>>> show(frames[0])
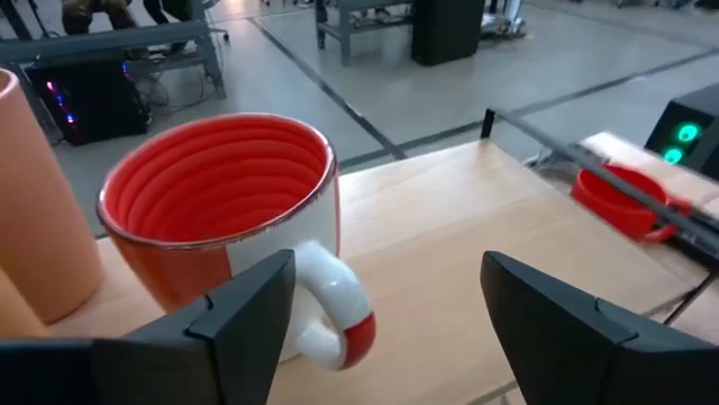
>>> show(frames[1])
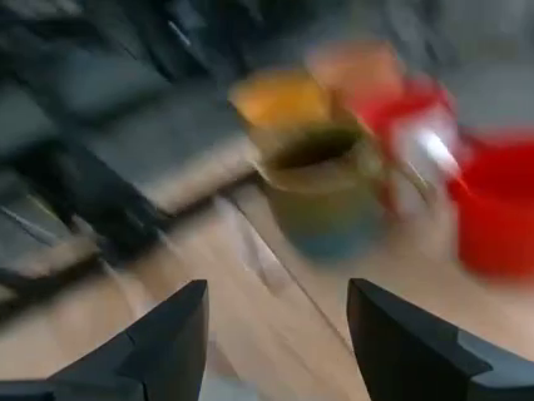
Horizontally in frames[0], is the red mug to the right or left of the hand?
left
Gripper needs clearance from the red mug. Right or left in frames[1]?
left
